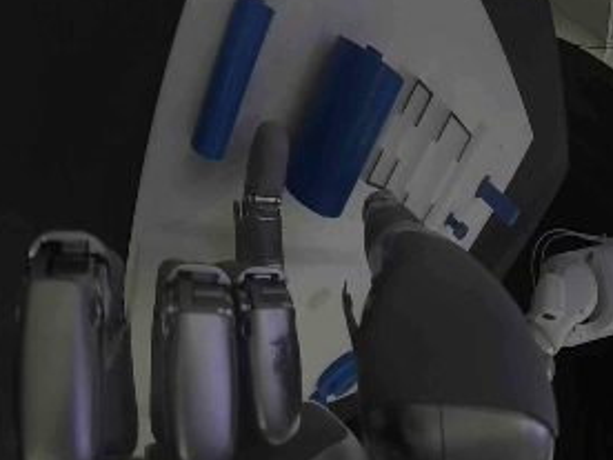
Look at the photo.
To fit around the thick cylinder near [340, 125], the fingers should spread 3.3 cm.
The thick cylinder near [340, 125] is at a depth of 11.9 cm.
